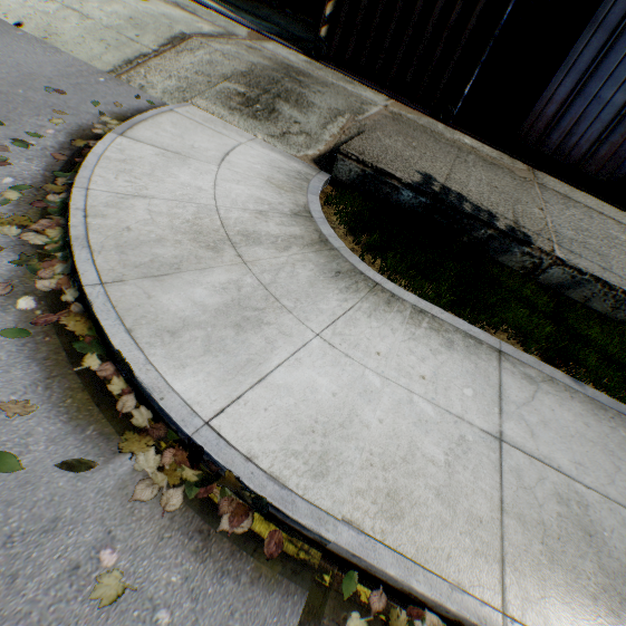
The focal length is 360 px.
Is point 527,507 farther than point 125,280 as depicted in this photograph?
No

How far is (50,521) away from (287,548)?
138 cm

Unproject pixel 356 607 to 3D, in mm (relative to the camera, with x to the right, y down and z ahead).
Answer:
(273, 1826, 2197)

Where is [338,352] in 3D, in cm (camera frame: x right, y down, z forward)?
(25, 37, 339)

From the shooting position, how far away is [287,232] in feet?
15.1

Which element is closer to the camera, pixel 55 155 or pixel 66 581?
pixel 66 581

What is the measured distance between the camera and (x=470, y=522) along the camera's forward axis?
2.57 m

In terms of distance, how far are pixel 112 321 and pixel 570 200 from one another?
33.6ft

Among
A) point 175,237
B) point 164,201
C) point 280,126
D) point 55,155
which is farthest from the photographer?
point 280,126

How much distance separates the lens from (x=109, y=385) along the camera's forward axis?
2.73 metres

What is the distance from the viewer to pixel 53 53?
6.86 metres

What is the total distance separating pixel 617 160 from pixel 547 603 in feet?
37.7

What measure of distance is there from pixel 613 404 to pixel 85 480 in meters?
5.32

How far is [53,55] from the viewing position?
6.79 m

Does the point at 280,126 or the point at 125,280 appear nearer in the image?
the point at 125,280

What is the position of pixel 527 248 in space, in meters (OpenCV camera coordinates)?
(3.51, -1.06, 5.68)

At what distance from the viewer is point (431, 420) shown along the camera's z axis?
3.14m

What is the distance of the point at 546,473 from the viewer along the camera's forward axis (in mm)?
3089

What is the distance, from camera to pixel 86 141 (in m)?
5.04

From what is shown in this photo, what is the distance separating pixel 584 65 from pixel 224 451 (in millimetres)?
11995

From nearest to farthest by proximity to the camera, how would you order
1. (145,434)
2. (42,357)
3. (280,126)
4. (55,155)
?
(145,434)
(42,357)
(55,155)
(280,126)

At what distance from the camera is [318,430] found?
2.75 meters

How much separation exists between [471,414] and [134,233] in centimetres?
378
